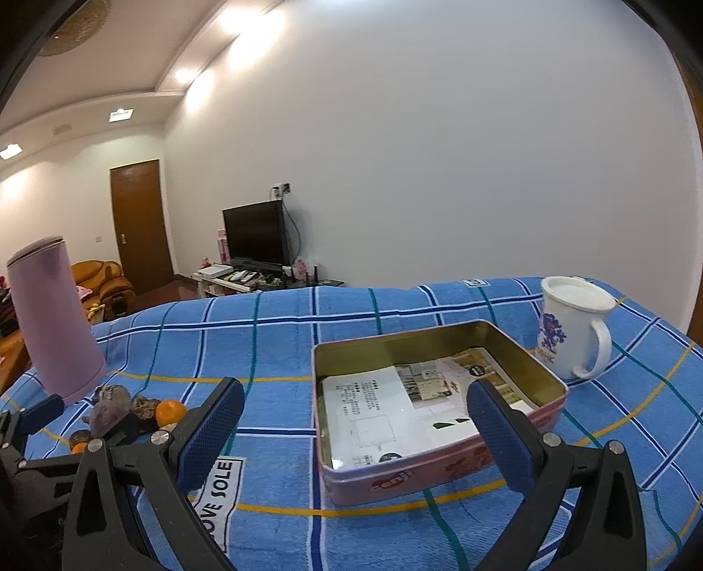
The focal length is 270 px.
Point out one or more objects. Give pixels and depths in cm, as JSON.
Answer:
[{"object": "pink open tin", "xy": [434, 408], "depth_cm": 22.9}, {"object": "white label", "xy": [219, 491], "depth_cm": 14.9}, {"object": "white mug", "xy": [571, 331], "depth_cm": 21.3}]

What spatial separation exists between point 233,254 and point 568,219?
7.518ft

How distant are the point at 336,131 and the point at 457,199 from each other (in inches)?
31.35

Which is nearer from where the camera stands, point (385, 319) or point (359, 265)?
point (385, 319)

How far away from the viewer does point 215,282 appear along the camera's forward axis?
1960 mm

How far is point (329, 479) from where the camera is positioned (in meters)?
0.134

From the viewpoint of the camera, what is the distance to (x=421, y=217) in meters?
1.232

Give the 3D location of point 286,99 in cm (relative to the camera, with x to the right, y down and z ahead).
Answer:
(-47.3, -140.3, 142.5)

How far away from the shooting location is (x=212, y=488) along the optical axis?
15.0 cm

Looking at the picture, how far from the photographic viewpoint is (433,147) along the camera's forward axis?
3.490 feet

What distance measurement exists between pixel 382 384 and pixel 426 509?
14.4 cm

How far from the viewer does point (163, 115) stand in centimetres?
258.6

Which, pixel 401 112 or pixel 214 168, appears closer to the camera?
pixel 401 112

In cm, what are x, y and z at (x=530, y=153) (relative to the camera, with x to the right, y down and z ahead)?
(72.6, -61.7, 81.6)

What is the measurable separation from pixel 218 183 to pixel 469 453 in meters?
2.782

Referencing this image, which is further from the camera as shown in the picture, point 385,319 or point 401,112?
point 401,112

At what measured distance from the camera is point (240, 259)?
80.99 inches

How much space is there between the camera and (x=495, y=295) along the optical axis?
1.116ft
